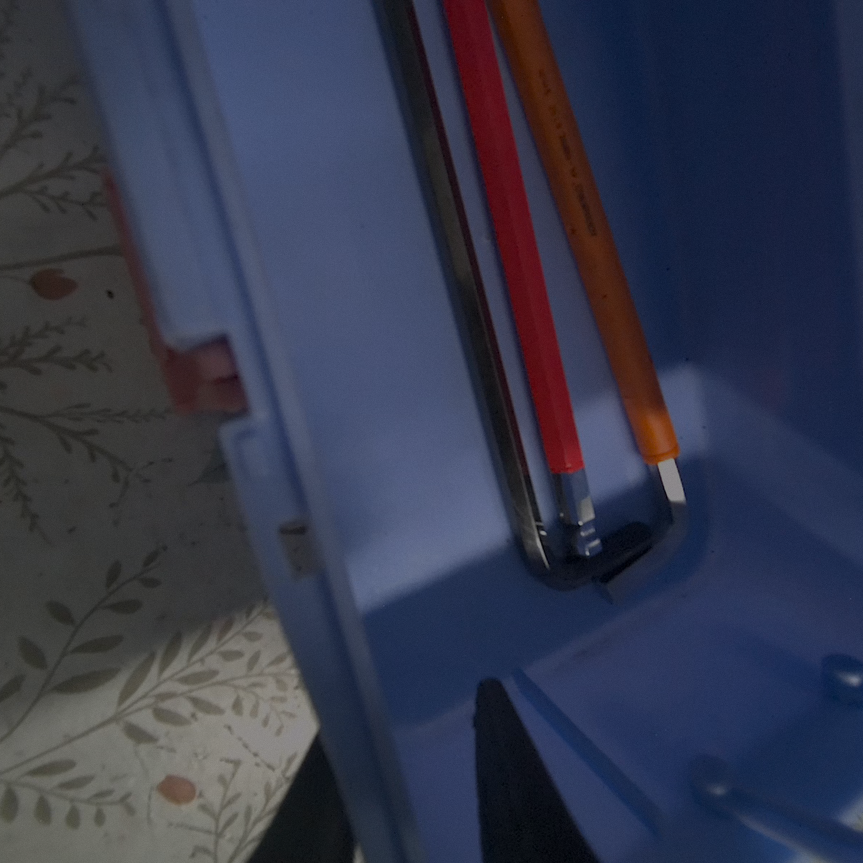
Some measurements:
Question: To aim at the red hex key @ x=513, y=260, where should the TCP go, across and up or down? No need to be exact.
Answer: 0.03 m to the right, then 0.07 m up.

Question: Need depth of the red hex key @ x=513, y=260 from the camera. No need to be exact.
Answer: 0.12 m.

